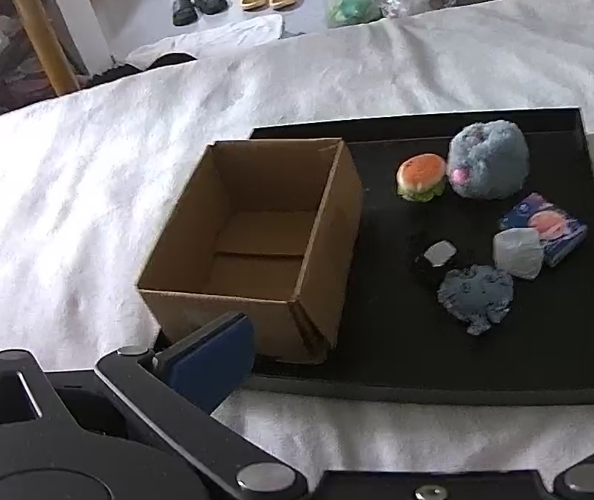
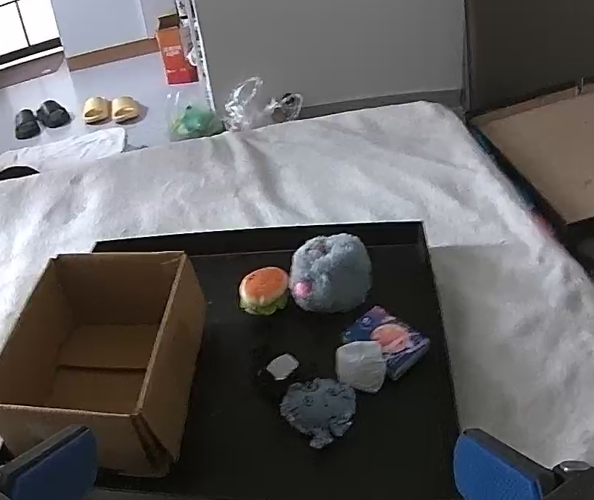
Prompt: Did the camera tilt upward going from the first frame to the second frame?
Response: Yes.

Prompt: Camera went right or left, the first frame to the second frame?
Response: Right.

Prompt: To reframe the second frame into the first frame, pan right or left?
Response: Left.

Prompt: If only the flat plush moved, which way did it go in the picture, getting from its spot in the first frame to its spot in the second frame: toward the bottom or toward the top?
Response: Toward the bottom.

